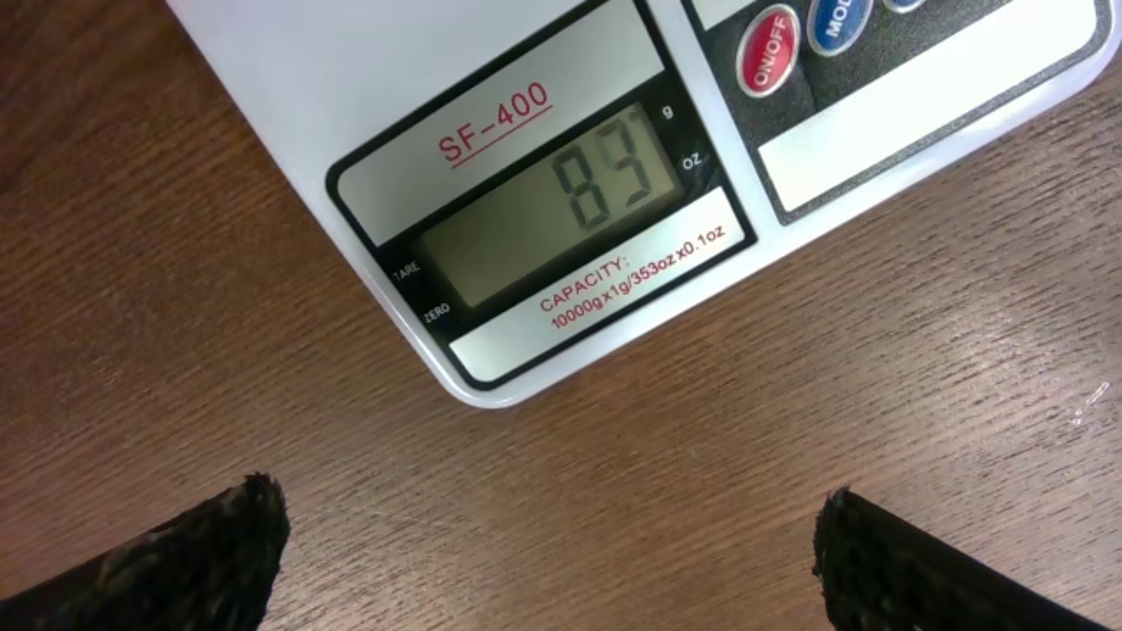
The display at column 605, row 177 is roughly 1.8 centimetres across.
